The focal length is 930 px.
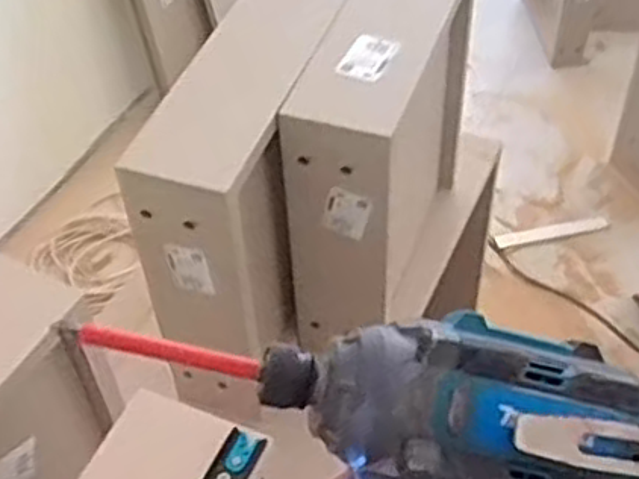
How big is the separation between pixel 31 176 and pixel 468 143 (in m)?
1.471

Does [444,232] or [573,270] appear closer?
[444,232]

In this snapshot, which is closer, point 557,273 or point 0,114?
point 557,273

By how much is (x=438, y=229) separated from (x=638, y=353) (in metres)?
0.777

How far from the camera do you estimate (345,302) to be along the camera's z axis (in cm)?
96.8

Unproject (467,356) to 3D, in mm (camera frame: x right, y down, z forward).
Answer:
(45, 35, 280)

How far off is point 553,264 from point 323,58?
47.28 inches

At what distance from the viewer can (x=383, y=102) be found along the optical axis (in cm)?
81.2

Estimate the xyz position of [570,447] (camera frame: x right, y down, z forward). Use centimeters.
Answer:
(7.5, 6.3, 27.9)

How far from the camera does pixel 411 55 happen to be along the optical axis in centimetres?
84.7

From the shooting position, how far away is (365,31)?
88.8cm

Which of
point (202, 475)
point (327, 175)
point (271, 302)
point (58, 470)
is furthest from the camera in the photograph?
point (271, 302)

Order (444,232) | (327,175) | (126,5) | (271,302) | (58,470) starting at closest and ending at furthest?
(58,470), (327,175), (271,302), (444,232), (126,5)

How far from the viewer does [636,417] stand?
0.285 metres

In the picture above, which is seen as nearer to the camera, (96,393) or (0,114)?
(96,393)

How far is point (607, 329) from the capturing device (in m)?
1.860

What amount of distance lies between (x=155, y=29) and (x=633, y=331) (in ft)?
4.229

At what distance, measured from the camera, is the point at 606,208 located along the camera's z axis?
2094 millimetres

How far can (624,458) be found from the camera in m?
0.280

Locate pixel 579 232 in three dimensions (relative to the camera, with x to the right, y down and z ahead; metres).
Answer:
(0.544, -0.014, 1.947)

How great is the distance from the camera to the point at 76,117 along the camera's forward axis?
7.737ft

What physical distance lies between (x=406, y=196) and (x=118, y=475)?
0.635 meters

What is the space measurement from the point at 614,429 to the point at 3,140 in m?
2.289
